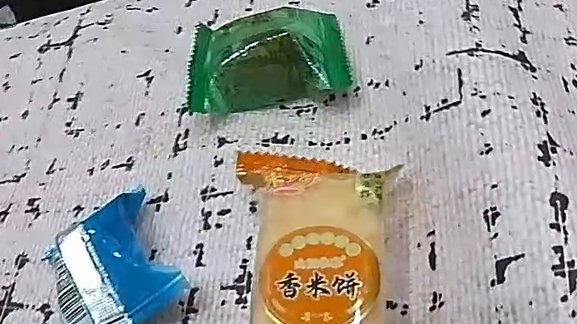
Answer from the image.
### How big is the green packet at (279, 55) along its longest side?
roughly 6.1 cm

